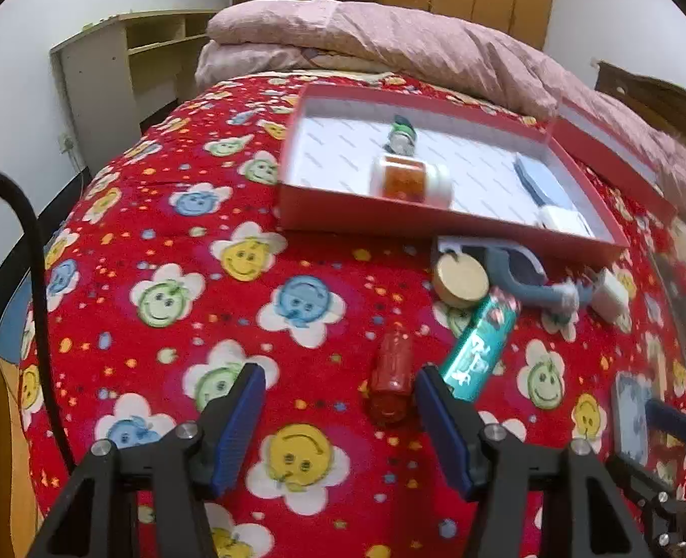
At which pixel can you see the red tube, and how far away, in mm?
[390,380], 116 mm

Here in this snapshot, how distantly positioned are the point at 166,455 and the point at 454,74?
2.677 ft

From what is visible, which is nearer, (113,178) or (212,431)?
(212,431)

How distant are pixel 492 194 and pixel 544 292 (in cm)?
10.6

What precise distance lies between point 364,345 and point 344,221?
6.8 centimetres

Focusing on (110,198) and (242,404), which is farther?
(110,198)

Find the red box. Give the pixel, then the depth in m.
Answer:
[400,209], 0.156 m

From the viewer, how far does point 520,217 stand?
0.697 ft

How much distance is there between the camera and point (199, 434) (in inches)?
2.74

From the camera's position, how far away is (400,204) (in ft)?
0.500

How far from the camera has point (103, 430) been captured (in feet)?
0.310

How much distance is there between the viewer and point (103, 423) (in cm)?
9.6

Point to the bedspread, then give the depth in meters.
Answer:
(159, 229), 0.166 meters

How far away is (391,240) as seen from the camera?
18.1 cm

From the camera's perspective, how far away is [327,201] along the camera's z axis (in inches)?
6.10

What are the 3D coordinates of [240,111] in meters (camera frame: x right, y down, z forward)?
(-0.115, -0.191, 0.301)

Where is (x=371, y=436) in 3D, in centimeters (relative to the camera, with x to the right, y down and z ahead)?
(1.2, 6.5, 11.6)

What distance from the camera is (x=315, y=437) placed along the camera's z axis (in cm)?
11.4

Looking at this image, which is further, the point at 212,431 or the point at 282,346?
the point at 282,346

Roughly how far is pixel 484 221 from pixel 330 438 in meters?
0.136
